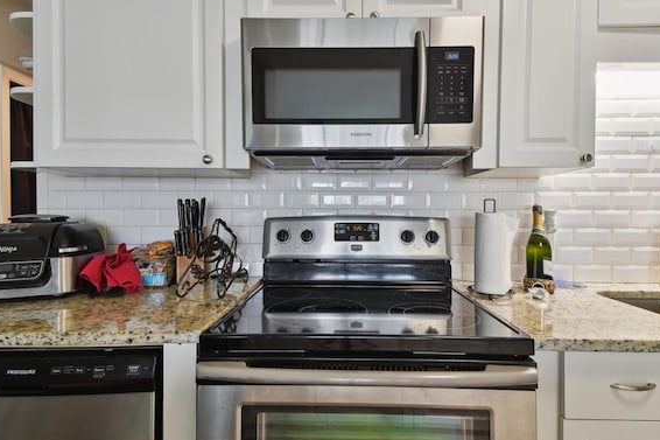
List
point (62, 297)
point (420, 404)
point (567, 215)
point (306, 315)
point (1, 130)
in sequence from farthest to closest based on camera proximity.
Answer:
1. point (1, 130)
2. point (567, 215)
3. point (62, 297)
4. point (306, 315)
5. point (420, 404)

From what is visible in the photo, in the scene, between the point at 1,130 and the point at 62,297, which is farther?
the point at 1,130

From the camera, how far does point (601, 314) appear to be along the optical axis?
3.36 feet

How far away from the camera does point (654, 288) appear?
4.52ft

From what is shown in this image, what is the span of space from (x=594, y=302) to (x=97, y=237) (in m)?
1.79

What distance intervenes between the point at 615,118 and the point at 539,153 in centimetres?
57

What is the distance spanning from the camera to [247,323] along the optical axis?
977 millimetres

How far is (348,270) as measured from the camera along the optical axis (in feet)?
4.57

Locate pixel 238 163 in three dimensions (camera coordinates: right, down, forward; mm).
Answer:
(-315, -194, 1247)

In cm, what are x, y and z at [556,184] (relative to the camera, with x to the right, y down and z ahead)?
(95, -15, 148)

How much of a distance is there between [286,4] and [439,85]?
579 mm

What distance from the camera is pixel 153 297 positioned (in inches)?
49.1

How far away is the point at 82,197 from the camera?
1.58 metres

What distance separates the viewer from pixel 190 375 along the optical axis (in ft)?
2.93

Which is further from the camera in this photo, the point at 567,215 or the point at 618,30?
the point at 567,215

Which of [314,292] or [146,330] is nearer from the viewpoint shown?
[146,330]

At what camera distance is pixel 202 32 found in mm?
1210

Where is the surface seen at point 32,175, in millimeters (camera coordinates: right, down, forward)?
(-1693, -255, 2091)

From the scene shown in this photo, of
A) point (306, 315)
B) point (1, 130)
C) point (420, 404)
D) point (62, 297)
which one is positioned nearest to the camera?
point (420, 404)

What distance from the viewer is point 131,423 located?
883 mm

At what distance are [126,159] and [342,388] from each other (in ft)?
3.33

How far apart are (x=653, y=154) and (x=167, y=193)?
6.67 ft

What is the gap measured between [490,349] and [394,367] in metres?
0.23
